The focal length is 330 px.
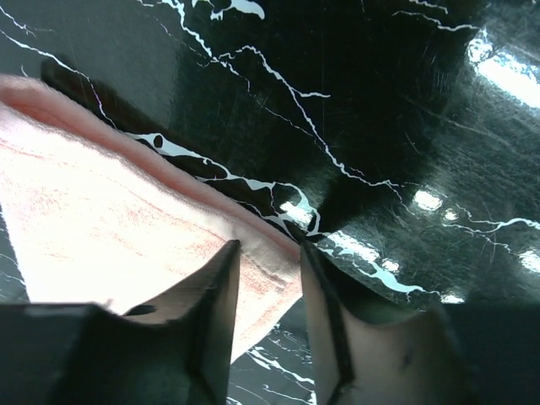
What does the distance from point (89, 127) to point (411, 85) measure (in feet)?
0.429

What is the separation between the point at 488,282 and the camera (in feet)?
0.437

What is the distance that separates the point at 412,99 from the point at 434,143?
17 mm

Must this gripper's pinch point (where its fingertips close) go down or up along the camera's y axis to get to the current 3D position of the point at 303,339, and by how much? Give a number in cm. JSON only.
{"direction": "down", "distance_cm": 2.1}

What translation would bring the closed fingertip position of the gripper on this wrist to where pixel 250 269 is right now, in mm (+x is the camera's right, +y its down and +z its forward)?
(-9, 11, 8)

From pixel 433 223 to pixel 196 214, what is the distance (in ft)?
0.322

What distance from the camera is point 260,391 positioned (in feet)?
0.942

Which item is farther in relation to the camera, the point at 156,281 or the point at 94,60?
the point at 156,281

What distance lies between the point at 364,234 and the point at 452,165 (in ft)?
0.147

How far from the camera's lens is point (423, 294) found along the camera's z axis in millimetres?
149

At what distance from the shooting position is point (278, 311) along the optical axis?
0.178m

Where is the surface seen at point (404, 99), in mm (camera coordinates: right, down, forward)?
(41, -33, 101)

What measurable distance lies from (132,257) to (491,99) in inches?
7.27

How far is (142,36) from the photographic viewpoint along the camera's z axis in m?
0.118

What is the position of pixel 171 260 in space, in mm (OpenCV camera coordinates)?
(-56, 30, 181)

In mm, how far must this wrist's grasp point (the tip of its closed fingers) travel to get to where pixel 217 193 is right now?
35

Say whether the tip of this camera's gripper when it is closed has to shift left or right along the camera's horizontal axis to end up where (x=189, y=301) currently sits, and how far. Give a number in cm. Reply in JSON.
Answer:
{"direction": "left", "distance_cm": 1.9}

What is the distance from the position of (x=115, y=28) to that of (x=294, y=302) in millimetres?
145

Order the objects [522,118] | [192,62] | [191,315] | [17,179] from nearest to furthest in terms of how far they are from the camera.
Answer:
[191,315], [522,118], [192,62], [17,179]

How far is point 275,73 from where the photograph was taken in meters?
0.110

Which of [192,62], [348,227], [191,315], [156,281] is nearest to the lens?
[191,315]

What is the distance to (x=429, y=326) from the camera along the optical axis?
0.111 ft

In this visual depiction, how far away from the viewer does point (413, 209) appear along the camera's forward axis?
124 mm

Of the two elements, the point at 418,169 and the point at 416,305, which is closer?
the point at 418,169

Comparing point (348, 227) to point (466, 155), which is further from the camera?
point (348, 227)

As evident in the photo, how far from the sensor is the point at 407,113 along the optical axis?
104mm

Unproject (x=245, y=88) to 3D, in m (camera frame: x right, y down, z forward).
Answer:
(-0.010, -0.042, 0.117)
